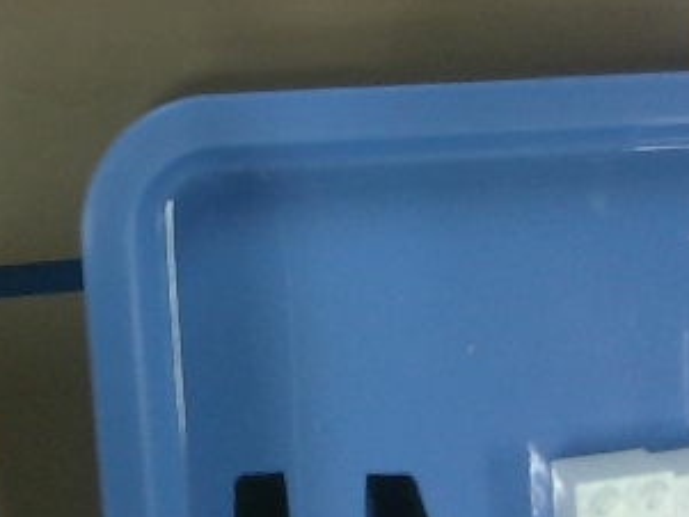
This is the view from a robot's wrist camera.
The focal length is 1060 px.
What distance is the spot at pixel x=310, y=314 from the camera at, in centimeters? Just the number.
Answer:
32.8
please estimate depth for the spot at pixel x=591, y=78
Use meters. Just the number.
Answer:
0.299
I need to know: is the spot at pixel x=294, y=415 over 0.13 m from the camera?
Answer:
yes
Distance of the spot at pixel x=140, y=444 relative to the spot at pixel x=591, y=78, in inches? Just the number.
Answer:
6.3
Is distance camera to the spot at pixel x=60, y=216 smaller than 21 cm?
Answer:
no
